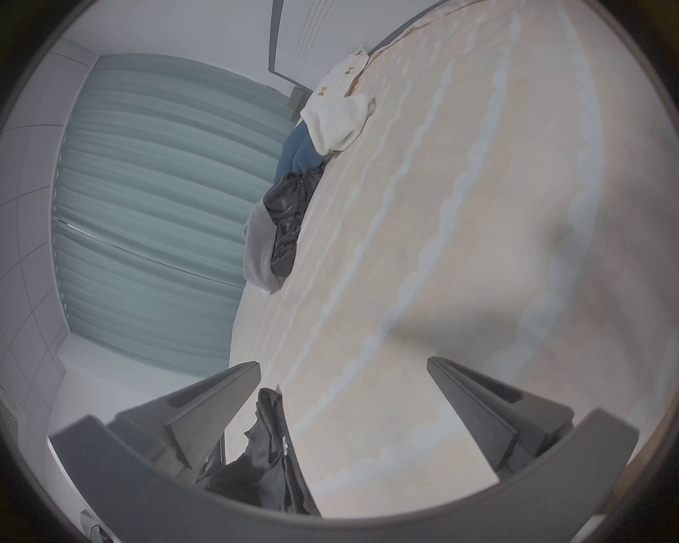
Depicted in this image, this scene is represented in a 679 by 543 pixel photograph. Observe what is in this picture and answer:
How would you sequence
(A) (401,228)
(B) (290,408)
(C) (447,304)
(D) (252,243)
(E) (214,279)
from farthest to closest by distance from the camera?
(E) (214,279)
(D) (252,243)
(B) (290,408)
(A) (401,228)
(C) (447,304)

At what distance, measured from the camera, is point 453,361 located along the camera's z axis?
0.08 meters

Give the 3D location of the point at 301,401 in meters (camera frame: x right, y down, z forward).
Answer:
(-0.047, 0.161, 0.196)

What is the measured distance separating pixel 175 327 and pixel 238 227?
4.359ft

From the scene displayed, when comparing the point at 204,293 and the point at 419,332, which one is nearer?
the point at 419,332

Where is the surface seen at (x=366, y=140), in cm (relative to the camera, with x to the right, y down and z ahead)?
(4.3, -21.2, 25.5)

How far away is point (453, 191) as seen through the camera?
0.11 meters

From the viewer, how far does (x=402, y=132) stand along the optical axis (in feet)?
0.58

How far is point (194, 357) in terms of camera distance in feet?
5.73

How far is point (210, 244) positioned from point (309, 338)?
5.278 ft

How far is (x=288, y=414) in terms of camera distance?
0.22 metres

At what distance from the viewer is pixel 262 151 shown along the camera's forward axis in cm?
122.2

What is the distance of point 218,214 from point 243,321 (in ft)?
3.21

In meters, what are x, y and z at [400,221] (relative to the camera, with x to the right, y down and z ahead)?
(0.052, -0.043, 0.149)

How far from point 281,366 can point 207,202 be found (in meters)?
1.53

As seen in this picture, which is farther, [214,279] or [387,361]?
[214,279]

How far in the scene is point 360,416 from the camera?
0.392 feet

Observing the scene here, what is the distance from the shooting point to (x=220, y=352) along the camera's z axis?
1862 mm

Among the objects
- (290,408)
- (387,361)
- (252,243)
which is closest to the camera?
(387,361)

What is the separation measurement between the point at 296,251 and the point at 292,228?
61 millimetres

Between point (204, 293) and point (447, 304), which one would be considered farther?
point (204, 293)

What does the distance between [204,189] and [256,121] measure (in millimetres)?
675

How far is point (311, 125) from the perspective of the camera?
0.908 feet
